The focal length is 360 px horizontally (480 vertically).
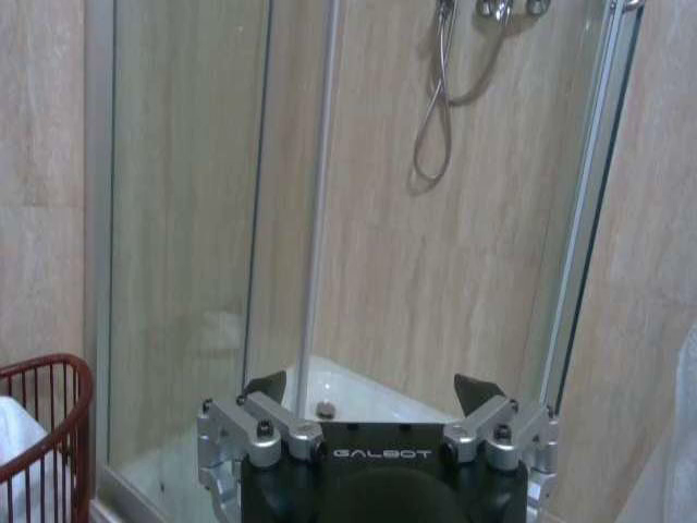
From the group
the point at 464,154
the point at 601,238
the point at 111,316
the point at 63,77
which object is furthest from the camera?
the point at 464,154

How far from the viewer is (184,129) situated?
733mm

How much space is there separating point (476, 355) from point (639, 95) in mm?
726

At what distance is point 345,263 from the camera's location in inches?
54.08

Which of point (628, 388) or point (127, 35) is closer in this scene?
point (127, 35)

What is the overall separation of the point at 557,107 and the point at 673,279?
0.476 m

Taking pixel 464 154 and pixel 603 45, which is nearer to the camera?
pixel 603 45

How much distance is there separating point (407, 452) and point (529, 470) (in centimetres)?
5.6

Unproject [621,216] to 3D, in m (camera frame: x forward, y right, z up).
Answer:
(1.007, 0.765, 0.107)

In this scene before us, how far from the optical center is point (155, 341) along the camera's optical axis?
78.0 centimetres

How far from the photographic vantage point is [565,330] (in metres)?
0.720

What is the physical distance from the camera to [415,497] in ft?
0.402

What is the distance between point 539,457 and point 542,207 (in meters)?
1.082

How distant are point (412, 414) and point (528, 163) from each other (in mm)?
728

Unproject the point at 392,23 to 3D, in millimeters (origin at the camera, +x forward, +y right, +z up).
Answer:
(1249, 138, 644)

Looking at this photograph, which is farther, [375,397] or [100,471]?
[375,397]

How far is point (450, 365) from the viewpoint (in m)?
1.236

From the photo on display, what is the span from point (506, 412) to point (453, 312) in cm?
110.6

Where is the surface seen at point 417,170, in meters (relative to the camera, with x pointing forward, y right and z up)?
(1.242, 0.224, 0.251)

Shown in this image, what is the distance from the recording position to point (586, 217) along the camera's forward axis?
690 mm

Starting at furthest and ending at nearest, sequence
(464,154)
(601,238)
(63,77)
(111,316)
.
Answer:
(464,154) → (601,238) → (111,316) → (63,77)

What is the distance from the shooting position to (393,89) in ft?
4.135

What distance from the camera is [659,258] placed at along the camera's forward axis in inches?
38.46
